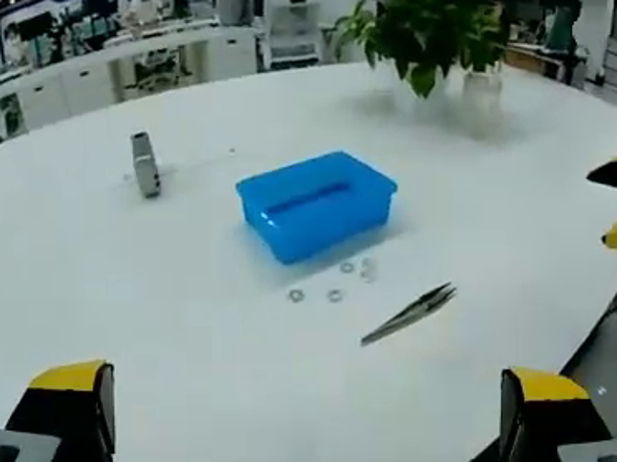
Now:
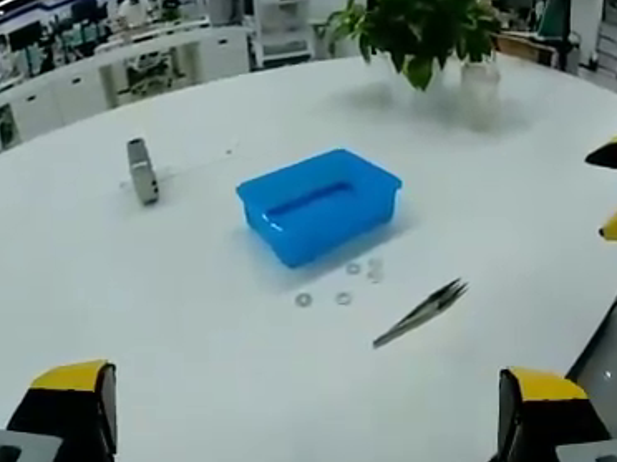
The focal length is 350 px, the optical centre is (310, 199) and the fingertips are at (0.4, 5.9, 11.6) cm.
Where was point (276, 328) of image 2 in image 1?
[270, 324]
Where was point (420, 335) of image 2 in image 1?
[409, 334]
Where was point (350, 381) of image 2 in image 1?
[341, 379]
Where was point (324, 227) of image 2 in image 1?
[320, 226]
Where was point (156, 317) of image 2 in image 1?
[154, 309]
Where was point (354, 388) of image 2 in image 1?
[342, 384]
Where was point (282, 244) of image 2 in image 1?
[279, 241]
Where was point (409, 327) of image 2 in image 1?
[398, 326]
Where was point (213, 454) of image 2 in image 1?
[205, 445]
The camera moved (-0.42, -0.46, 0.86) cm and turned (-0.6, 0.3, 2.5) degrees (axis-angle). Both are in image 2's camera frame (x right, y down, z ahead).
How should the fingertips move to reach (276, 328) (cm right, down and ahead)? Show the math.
Match in image 1: (270, 324)
Lens distortion: small
Corrected for the turn = (270, 324) rotated by (0.6, -0.3, -2.5) degrees = (274, 322)
Disparity in y = 322 - 328 = -6 px, too small to triangulate
Estimated depth ~ 30.4 cm
Right of the camera ~ -3.2 cm
Down from the camera ~ 11.8 cm
Offset = (right, down, depth) - fingertips = (-3.2, 11.8, 30.4) - (0.4, 5.9, 11.6) = (-3.6, 5.9, 18.8) cm
Would closing now pinch that exact spot? no
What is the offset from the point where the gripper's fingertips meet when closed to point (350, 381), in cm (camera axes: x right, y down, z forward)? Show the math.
Match in image 1: (341, 379)
Lens distortion: too large to triangulate
Estimated depth ~ 25.5 cm
Right of the camera ~ 3.2 cm
Down from the camera ~ 14.7 cm
Offset = (right, down, depth) - fingertips = (3.2, 14.7, 25.5) - (0.4, 5.9, 11.6) = (2.8, 8.8, 13.9) cm
Would closing now pinch that exact spot? no
